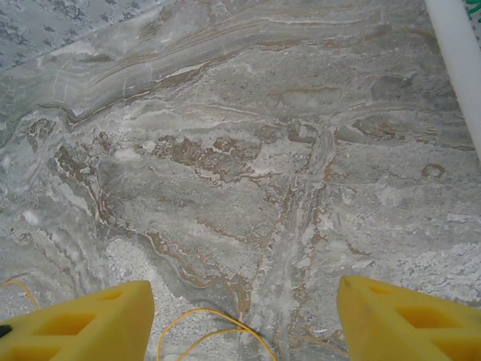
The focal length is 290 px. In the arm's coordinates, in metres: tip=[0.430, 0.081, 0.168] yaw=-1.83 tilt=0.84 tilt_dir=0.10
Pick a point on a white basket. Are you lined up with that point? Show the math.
White basket: at (455, 18)
Spot straight below the gripper: (315, 283)
Gap right in the picture ≈ 0.090 m
Gap up in the picture ≈ 0.116 m
Picture right, in the arm's axes = (cos(yaw), sin(yaw)) = (cos(-1.83), sin(-1.83)) = (-0.256, -0.967)
Picture up, in the arm's axes = (-sin(yaw), cos(yaw)) = (0.967, -0.256)
Move = gap right · picture right + gap up · picture up = 0.090 · (-0.256, -0.967) + 0.116 · (0.967, -0.256) = (0.089, -0.117) m
Target = tip + move = (0.430, 0.081) + (0.089, -0.117) = (0.519, -0.036) m
Distance to move = √(0.089² + (-0.117)²) = 0.147 m
Lined up (within 0.02 m)? 0.147 ≥ 0.02, so no
